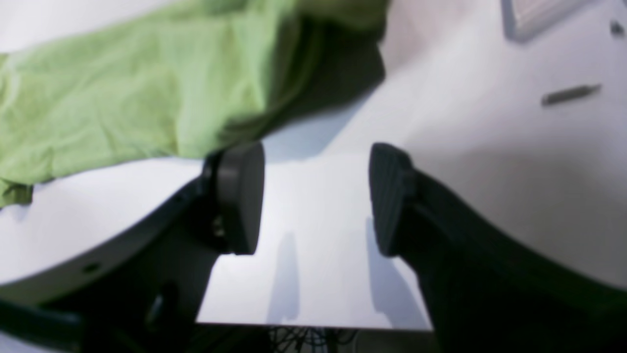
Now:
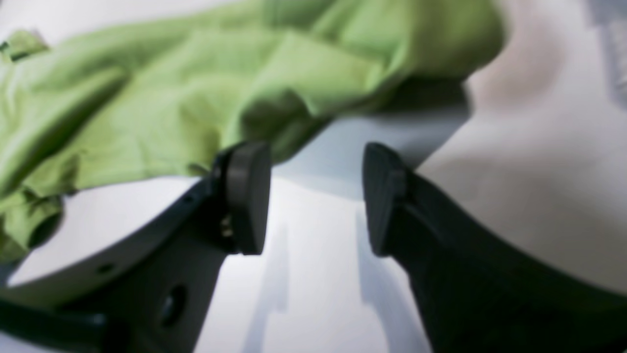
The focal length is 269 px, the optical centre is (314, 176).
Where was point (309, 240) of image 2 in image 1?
[272, 205]
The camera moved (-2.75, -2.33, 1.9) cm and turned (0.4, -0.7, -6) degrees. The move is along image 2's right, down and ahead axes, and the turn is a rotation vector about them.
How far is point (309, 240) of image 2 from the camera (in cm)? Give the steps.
Same point in image 1: (272, 205)
Lens distortion: small
Without the rotation = (272, 205) rotated by (-0.4, 0.7, 6) degrees = (272, 202)
Shift in y = 202 - 240 = -38 px
Pixels from centre = 202 - 176 = 26 px
Depth = (focal length × move down - pixels from centre × move ahead) / shift = (269 × (-2.33) - 26 × 1.9) / (-38) = (-626.77 - 49.4) / (-38) = -676.17 / (-38) = 17.8 cm
